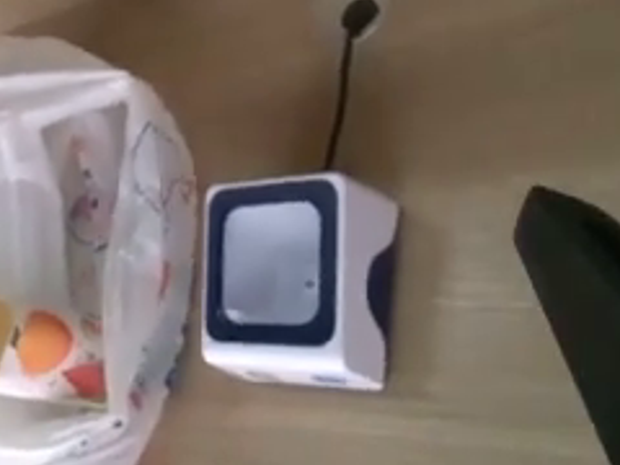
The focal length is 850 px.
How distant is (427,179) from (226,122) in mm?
159

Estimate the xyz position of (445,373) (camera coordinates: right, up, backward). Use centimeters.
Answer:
(6.7, -7.3, -46.1)

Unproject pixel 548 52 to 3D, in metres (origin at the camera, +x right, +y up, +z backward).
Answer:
(0.122, 0.095, -0.491)

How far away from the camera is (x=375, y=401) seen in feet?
1.55

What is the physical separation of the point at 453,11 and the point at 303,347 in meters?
0.22

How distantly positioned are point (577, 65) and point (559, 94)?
0.02 meters

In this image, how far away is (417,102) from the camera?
1.704ft

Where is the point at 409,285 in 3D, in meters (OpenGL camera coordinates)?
(0.051, -0.029, -0.487)

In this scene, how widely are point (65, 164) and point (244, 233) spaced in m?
0.20

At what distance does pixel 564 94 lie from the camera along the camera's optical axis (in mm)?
480

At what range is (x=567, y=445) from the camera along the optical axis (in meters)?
0.42

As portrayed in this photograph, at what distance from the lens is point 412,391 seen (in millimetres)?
466

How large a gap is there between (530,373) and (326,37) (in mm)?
250

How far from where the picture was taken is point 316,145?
1.788 ft

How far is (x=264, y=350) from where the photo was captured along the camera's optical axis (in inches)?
17.84

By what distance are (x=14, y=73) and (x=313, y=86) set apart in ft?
0.71

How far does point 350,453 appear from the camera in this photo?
471mm

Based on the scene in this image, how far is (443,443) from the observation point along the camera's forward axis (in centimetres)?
45.0
